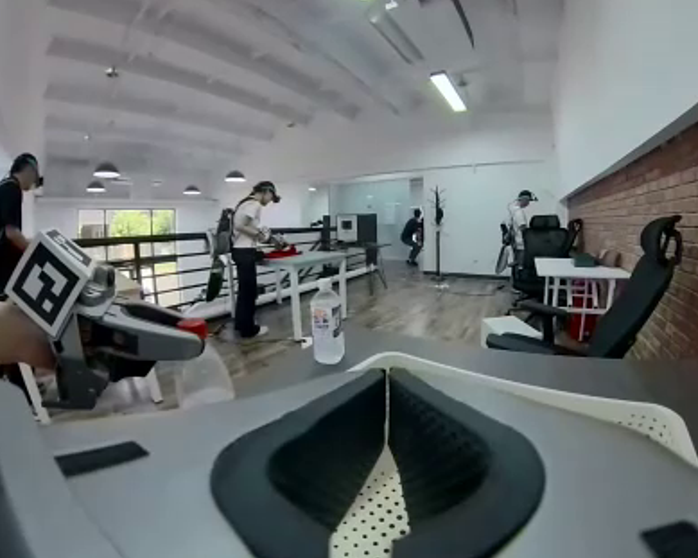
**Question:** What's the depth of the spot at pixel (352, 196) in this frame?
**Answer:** 5.67 m

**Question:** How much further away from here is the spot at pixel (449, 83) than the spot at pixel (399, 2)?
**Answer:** 1.28 m

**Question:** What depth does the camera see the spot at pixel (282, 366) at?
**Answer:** 0.65 m

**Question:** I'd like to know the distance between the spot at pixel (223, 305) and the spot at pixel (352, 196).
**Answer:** 3.56 m

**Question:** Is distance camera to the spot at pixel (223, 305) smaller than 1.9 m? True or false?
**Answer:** False

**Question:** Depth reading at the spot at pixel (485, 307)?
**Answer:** 3.16 m

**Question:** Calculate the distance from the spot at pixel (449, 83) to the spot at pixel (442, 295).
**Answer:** 2.97 m

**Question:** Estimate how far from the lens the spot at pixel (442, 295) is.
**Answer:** 3.91 m

